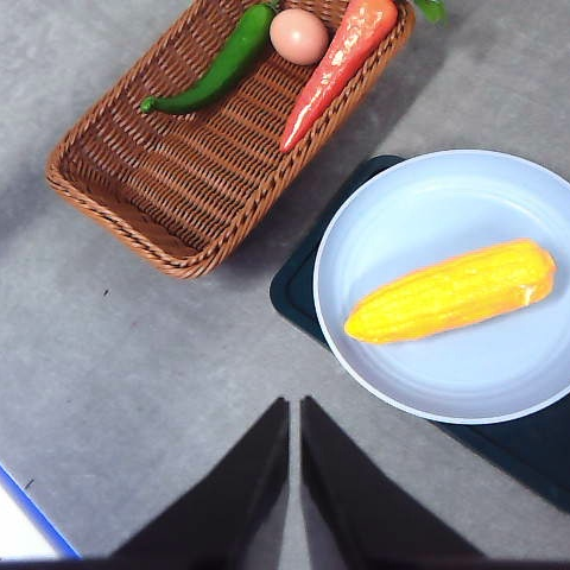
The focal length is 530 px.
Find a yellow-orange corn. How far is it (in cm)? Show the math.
Position in the image: (454, 291)
Opposite edges: (346, 330), (553, 261)
Span in pixels = sqrt((553 - 346)^2 + (330 - 261)^2) = 218 px
Actual span: about 13.7 cm
Distance = focal length * actual span / span in pixels = 530 * 13.7 / 218 = 33.3 cm
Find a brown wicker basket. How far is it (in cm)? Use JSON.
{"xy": [176, 177], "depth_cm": 47.4}
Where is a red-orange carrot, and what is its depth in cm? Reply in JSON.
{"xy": [333, 65], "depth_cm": 41.8}
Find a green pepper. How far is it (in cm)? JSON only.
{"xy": [215, 71], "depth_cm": 48.2}
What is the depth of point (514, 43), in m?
0.465
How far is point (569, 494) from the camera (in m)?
0.320
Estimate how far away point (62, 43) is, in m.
0.600
